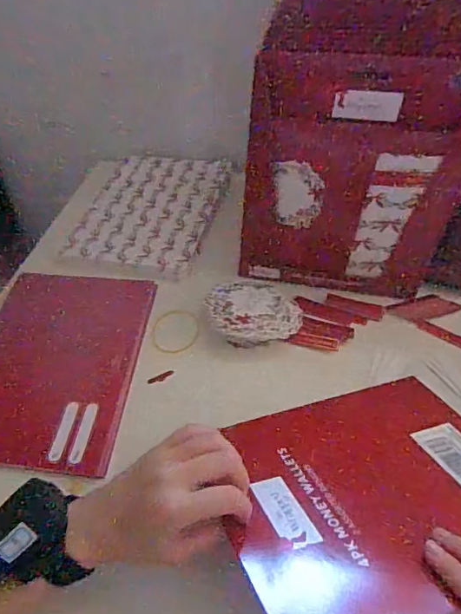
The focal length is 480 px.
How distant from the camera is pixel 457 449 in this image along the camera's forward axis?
0.399 m

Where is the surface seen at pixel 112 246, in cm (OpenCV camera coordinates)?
(-15.5, -7.4, 61.6)

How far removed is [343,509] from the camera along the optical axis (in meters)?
0.343

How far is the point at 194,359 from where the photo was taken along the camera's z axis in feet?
1.642

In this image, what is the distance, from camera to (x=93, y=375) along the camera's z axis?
18.56 inches

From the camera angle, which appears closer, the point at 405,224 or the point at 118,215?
the point at 405,224

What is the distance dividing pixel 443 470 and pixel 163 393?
9.75 inches

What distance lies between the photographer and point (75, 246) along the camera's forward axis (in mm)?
614

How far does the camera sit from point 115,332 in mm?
515

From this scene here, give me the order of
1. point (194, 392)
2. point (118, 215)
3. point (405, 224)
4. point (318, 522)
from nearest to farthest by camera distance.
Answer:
point (318, 522)
point (194, 392)
point (405, 224)
point (118, 215)

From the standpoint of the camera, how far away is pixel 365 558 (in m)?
0.307

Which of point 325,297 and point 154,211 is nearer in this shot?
point 325,297

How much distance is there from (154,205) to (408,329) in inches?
14.27

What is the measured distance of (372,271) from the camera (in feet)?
1.826

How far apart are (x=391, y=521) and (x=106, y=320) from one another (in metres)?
0.339

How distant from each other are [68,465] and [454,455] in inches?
12.59

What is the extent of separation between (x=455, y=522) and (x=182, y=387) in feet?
0.828

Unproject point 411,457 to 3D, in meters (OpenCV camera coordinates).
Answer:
(0.141, 0.122, 0.390)

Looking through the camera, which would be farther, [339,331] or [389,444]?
[339,331]

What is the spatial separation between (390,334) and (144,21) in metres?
0.541

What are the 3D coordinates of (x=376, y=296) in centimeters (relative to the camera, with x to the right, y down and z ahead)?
(15.9, -0.7, 56.9)

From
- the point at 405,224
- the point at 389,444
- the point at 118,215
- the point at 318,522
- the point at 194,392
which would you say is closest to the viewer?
the point at 318,522

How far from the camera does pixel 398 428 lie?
41.7cm
